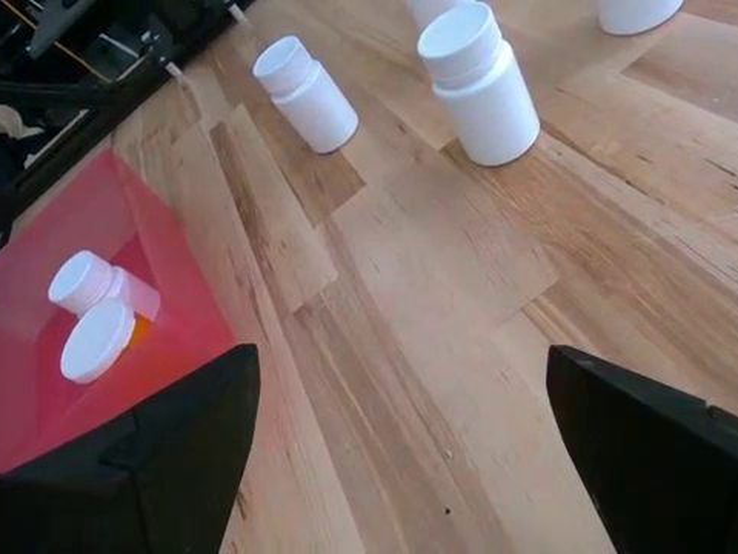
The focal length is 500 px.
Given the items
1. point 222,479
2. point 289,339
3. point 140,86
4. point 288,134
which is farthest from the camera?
point 140,86

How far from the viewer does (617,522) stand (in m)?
0.08

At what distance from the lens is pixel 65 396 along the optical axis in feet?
1.19

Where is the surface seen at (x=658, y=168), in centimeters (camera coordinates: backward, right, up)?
(-21.2, 12.3, 4.6)

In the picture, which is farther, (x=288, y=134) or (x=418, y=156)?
(x=288, y=134)

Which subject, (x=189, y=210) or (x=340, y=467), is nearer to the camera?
(x=340, y=467)

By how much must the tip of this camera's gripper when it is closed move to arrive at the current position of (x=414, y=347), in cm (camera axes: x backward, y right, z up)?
(-11.9, 1.2, -1.3)

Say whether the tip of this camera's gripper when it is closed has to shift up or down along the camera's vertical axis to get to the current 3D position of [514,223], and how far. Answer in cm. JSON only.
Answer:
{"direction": "up", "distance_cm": 4.4}

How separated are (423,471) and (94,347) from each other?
6.69 inches

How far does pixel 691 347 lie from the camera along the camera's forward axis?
171 mm

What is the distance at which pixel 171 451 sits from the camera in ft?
0.21

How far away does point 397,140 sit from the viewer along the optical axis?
319 millimetres

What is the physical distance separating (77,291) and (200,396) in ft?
0.82

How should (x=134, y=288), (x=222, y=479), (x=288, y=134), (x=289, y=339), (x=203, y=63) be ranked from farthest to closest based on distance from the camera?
(x=203, y=63)
(x=288, y=134)
(x=134, y=288)
(x=289, y=339)
(x=222, y=479)

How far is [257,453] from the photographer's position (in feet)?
0.80

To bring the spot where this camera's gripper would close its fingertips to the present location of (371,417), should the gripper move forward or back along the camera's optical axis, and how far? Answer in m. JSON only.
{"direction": "forward", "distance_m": 0.112}

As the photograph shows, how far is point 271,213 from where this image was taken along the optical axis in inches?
13.81

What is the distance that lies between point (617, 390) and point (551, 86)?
0.23m

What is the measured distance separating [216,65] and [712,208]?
0.55m

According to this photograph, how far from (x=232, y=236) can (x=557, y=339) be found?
9.66 inches

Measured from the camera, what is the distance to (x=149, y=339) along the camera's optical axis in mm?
228

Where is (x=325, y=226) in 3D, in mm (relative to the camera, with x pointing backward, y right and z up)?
(-311, -27, 31)

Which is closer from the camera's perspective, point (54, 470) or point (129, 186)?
point (54, 470)

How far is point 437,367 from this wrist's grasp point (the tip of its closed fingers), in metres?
0.11

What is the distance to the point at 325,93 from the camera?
0.32 m

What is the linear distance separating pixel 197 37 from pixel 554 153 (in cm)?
54.6

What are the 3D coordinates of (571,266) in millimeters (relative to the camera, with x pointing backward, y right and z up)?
(-210, 85, 4)
